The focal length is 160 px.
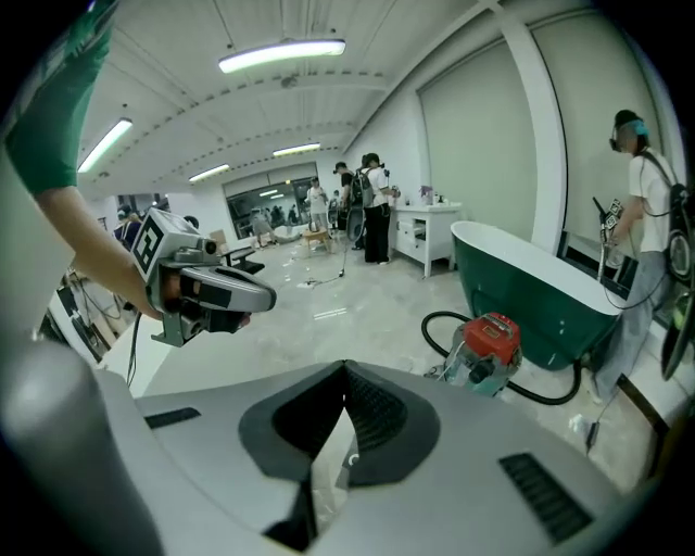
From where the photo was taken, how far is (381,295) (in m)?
1.638

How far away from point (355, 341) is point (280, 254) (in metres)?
3.246

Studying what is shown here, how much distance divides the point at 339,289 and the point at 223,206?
216.62 inches

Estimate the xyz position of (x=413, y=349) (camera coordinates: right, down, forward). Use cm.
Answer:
(45.1, 45.3, 100.5)

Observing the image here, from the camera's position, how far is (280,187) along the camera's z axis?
4664 millimetres

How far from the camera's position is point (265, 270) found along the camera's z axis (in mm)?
2872

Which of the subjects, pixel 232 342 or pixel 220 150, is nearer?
pixel 232 342

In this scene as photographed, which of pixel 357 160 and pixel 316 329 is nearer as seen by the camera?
pixel 316 329

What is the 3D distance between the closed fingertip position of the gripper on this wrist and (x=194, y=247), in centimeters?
21.5

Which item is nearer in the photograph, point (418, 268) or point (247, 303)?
point (247, 303)

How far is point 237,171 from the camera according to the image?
4.123 meters

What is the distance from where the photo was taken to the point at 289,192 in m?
4.794

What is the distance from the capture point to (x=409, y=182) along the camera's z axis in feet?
7.556

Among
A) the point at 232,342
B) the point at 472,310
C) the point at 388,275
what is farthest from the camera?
the point at 388,275

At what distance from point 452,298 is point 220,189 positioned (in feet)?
22.061

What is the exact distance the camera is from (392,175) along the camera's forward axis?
2.713 m

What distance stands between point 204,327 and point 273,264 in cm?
328.0

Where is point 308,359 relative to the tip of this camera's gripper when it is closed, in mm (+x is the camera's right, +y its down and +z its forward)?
(-243, 486, 941)

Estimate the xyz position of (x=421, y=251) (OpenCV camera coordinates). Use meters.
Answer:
(0.904, -0.353, 1.825)

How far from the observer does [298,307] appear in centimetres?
164.5

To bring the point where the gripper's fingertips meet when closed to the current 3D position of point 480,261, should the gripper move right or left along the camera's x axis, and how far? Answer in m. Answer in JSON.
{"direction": "right", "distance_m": 0.831}

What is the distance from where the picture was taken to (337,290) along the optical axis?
73.35 inches

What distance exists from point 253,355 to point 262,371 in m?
0.203

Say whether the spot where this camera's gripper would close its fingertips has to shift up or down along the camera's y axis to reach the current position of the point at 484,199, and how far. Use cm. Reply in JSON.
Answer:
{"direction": "up", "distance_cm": 94.2}

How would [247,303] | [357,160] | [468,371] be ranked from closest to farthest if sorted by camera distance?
[247,303]
[468,371]
[357,160]

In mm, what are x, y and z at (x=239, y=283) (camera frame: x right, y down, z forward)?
(-106, 3, 148)

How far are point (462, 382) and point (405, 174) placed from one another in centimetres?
286.9
